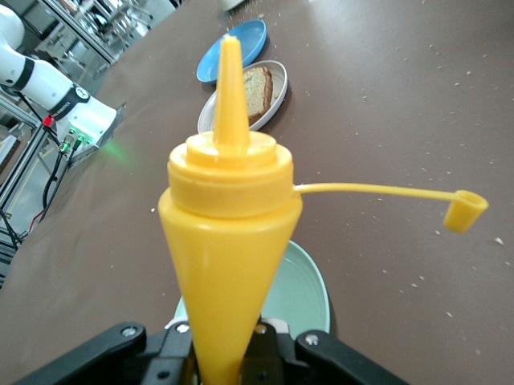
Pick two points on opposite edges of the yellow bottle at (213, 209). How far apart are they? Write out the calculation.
Actual size ≈ 4.0 cm
Endpoints: (165, 191), (289, 237)
Size in pixels = √((289 − 165)² + (237 − 191)²) = 132 px
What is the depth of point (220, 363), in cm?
10.6
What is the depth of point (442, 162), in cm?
32.4
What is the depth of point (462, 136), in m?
0.327
